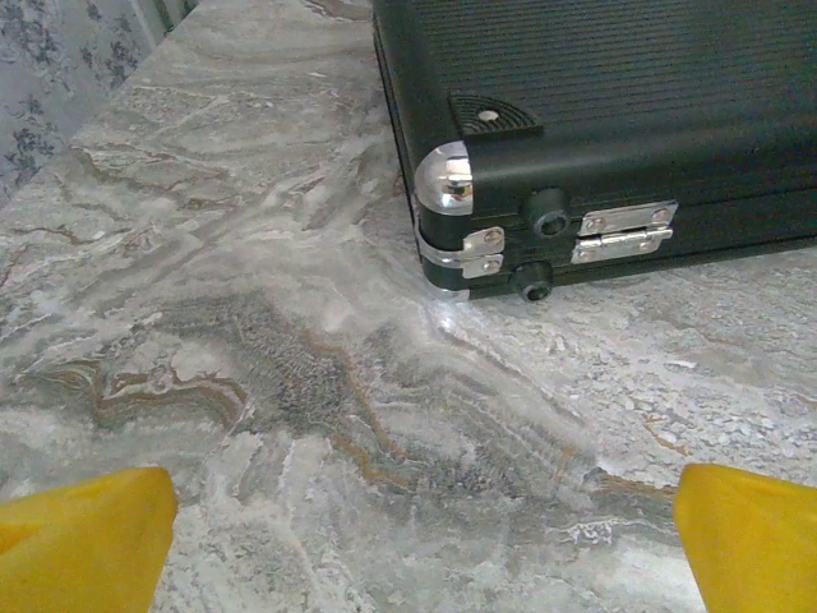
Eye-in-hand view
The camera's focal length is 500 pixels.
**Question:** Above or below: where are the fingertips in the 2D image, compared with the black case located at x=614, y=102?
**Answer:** Below

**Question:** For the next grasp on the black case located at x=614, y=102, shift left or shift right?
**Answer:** Right!

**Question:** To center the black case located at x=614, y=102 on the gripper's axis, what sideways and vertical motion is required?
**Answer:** Right: 6.2 centimetres, then up: 6.2 centimetres

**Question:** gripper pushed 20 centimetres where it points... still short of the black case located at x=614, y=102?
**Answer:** no

